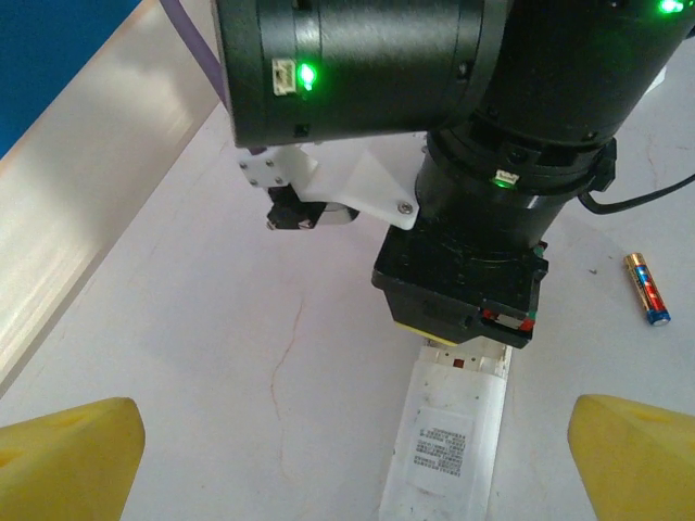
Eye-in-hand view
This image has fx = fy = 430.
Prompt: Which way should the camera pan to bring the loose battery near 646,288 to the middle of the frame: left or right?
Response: Right.

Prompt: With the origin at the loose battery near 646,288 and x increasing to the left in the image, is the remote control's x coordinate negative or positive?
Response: Positive.

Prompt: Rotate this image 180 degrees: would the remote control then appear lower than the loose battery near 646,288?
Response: No.

